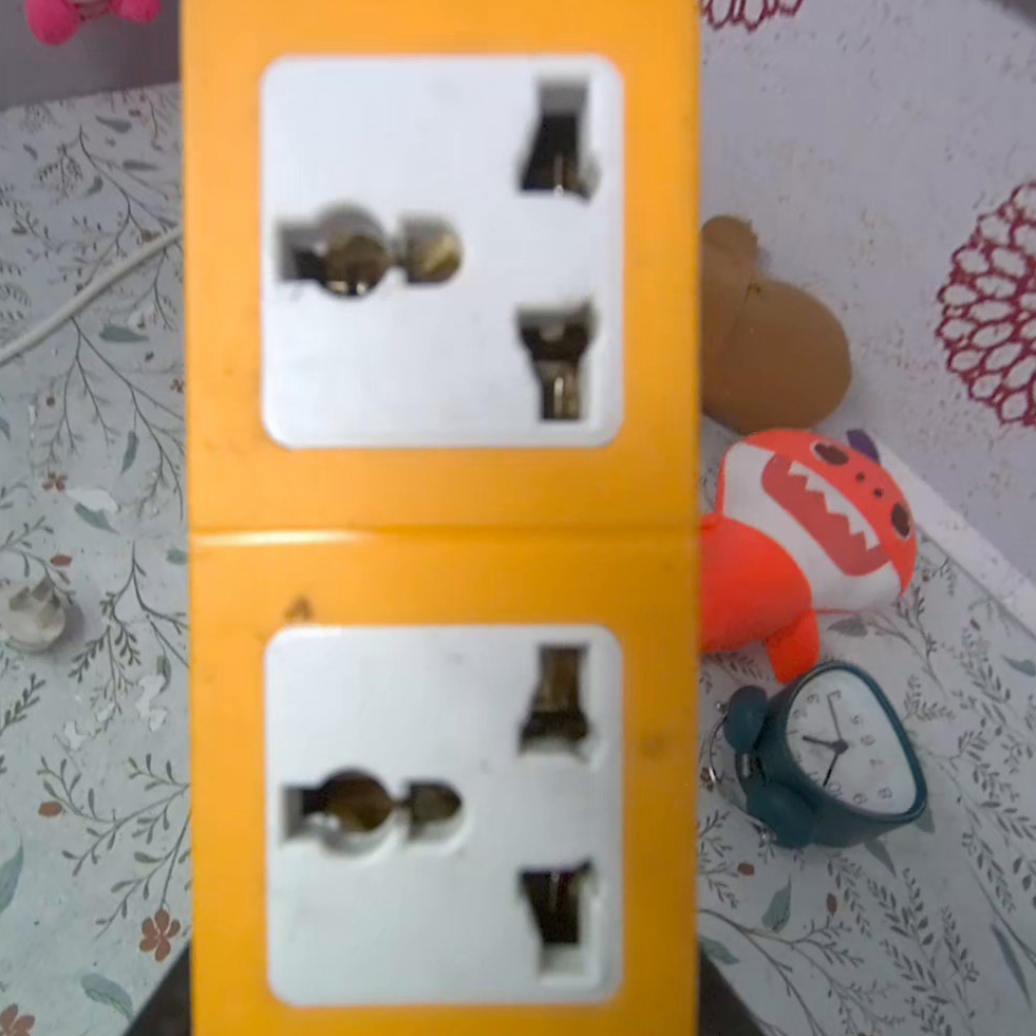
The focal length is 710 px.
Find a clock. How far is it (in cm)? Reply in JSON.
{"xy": [830, 776], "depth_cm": 39.2}
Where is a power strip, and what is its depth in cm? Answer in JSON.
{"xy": [444, 94], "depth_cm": 6.5}
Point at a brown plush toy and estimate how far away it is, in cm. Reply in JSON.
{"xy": [774, 344], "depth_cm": 51.5}
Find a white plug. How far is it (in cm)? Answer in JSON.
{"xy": [21, 608], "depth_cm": 36.5}
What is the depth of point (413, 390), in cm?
6.6
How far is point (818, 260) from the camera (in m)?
0.59
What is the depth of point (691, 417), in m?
0.07
